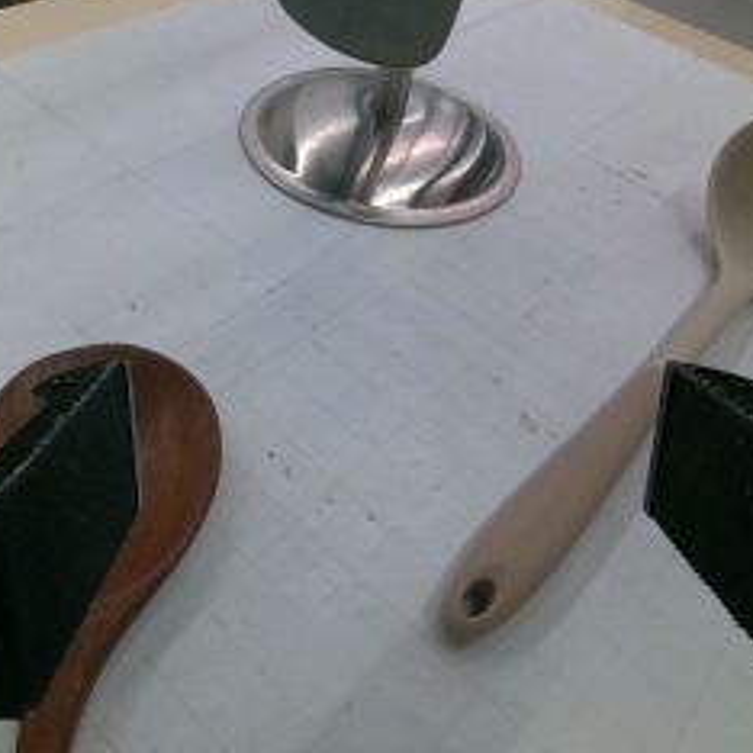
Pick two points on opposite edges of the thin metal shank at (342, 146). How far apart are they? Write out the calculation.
Physical size ≈ 14.4 cm
Edges: (246, 146), (513, 146)
Size in pixels = 513 - 246 = 267 px
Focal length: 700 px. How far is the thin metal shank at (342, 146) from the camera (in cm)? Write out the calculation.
Depth = focal length * physical size / size in pixels = 700 * 14.4 / 267 = 37.8 cm
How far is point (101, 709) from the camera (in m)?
0.18
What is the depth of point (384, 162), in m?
0.35
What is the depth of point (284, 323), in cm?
27.7
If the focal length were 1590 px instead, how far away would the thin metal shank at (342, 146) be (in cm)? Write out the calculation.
Depth = focal length * physical size / size in pixels = 1590 * 14.4 / 267 = 85.8 cm
